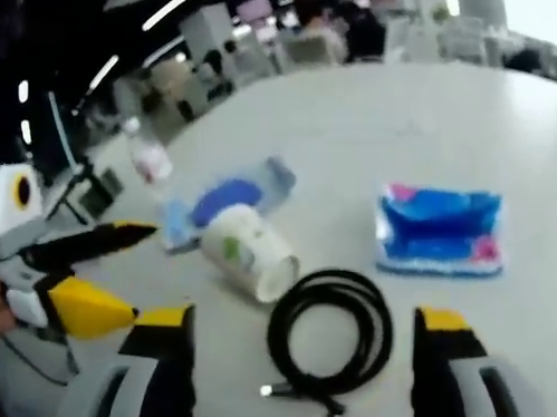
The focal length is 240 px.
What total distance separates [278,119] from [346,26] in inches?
72.25

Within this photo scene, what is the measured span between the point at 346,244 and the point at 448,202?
0.414 ft

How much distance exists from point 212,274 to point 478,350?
0.866 ft

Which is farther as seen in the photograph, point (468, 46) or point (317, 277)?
point (468, 46)

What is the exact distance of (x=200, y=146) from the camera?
1.932 feet

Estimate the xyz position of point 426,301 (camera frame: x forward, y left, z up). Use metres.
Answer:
(0.162, -0.125, -0.081)

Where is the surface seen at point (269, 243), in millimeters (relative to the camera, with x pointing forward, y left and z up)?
(204, 8, -30)

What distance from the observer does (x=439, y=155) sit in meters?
0.28

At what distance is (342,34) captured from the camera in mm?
1661

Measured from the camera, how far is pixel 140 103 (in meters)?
3.92

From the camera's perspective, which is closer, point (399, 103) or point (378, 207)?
point (378, 207)

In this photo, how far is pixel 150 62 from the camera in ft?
12.47

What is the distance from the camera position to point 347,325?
0.580ft

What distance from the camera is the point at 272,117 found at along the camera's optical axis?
1.846 feet

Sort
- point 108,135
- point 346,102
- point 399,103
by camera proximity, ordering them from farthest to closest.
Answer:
point 108,135 > point 346,102 > point 399,103

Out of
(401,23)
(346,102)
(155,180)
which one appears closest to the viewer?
(155,180)

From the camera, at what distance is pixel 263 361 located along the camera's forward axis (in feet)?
0.57

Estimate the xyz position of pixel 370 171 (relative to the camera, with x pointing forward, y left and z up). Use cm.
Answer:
(30.5, -12.5, 5.1)

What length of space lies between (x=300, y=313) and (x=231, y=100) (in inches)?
34.59

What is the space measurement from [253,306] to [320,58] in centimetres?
222.6

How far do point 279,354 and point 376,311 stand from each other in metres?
0.09

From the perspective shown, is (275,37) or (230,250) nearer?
(230,250)

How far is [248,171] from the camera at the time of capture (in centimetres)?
40.2
